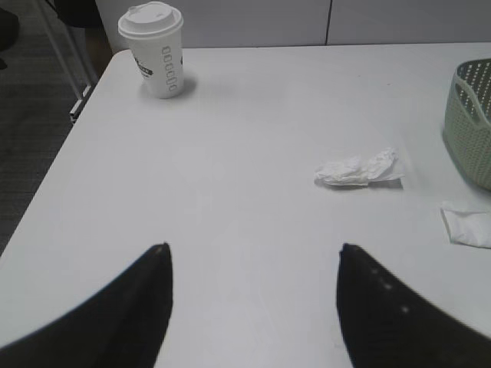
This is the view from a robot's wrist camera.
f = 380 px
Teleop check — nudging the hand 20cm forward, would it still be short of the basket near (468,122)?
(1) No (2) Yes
2

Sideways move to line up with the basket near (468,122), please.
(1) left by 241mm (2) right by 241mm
2

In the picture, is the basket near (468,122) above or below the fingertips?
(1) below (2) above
2

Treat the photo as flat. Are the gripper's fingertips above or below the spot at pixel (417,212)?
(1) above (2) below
2

